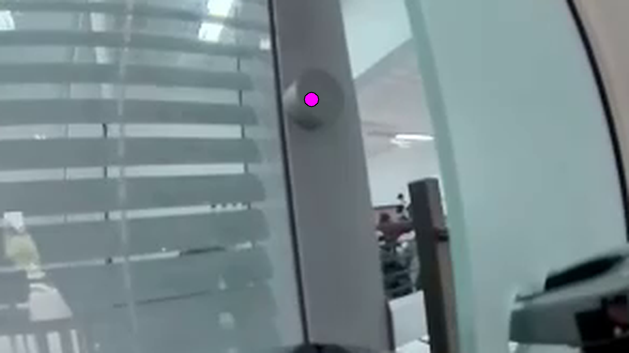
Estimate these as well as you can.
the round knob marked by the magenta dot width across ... 0.03 metres
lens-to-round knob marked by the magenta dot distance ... 0.15 metres
